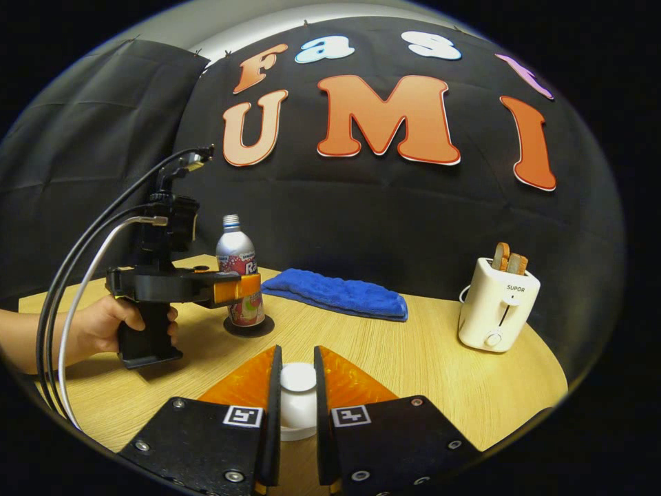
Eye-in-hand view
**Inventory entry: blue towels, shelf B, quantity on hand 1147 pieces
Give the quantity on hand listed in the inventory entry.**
1147 pieces

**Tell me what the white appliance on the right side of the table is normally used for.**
Toasting bread

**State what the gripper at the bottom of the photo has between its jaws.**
It has a white cylindrical object between its jaws.

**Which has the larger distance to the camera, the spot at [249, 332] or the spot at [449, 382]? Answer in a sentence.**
The spot at [249, 332] lies farther out.

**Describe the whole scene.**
A light wooden table stands in front of a black fabric backdrop decorated with large colourful letters. On the table are a bottle, a folded blue towel and a white toaster with bread in it. A hand on the left holds a black gripper device with cables, and another gripper is in the foreground.

